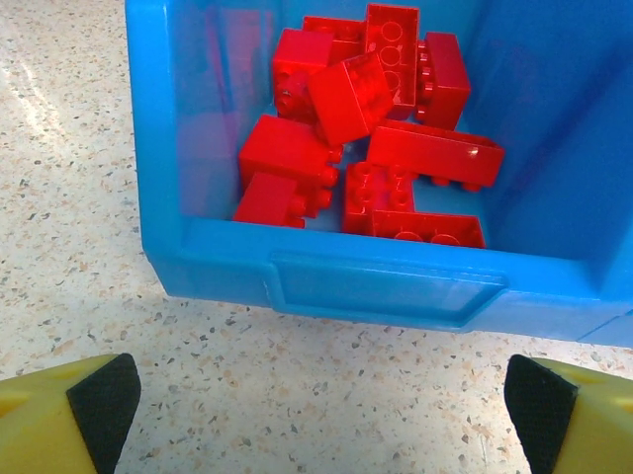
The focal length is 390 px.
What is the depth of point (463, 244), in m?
0.169
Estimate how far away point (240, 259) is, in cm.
11.9
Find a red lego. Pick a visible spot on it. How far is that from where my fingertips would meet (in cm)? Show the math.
Where the fingertips would meet: at (321, 377), depth ≈ 9.3 cm
Red lego: at (350, 94), depth ≈ 16.4 cm
Forward = object depth − fingertip depth = 16.4 − 9.3 = 7.1 cm
Right of the fingertips ≈ 1.3 cm
Down from the fingertips ≈ -9.5 cm
Distance = √(forward² + right² + down²) = √(7.1² + 1.3² + (-9.5)²) = 11.9 cm
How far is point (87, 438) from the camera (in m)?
0.075
